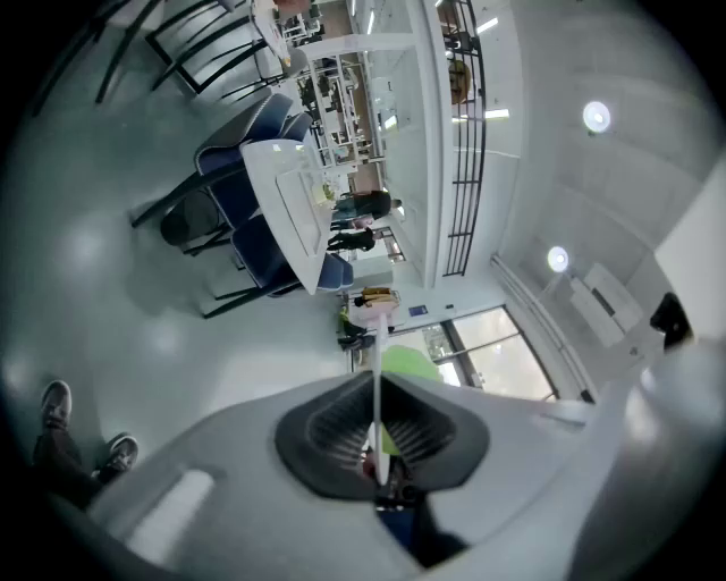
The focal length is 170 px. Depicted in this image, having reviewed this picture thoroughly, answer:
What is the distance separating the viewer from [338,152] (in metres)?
2.62

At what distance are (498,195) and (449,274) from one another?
8.387ft

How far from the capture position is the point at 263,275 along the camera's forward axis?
85.5 centimetres

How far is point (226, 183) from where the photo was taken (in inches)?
23.69

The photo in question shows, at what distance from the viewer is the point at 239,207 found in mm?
713

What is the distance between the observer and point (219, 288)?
3.207ft

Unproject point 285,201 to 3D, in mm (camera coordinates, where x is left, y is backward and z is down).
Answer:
(343, -602, -349)

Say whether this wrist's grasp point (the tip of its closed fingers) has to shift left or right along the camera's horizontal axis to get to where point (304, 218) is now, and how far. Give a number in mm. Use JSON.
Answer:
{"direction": "left", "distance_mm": 339}

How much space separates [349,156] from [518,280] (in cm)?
507.6

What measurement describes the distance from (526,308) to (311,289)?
199.40 inches

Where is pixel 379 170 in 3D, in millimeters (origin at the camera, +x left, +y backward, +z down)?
(-326, -5652, -4395)

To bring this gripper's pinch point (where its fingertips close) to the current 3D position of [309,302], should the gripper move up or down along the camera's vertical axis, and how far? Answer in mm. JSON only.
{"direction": "down", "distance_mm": 188}

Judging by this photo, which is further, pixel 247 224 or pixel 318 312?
pixel 318 312

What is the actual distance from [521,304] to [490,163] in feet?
11.78

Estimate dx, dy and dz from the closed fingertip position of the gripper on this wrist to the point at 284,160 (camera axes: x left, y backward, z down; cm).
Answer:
(40.2, -51.4, -63.7)

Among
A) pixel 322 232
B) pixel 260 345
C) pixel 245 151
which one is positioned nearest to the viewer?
pixel 245 151

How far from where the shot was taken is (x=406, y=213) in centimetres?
492.5

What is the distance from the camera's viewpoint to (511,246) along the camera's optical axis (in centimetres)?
411.5

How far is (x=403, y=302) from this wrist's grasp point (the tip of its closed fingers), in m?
4.61

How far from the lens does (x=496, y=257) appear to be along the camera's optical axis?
4.50 metres

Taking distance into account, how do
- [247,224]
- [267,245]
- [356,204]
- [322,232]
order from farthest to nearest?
1. [356,204]
2. [322,232]
3. [267,245]
4. [247,224]

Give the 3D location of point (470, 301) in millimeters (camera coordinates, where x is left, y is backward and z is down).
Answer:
(-2762, -4357, 365)

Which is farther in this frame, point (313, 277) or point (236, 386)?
point (236, 386)

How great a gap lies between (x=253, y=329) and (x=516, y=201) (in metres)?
5.75

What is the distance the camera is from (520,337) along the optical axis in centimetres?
351.3

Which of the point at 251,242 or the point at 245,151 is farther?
the point at 251,242

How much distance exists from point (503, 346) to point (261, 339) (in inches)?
193.06
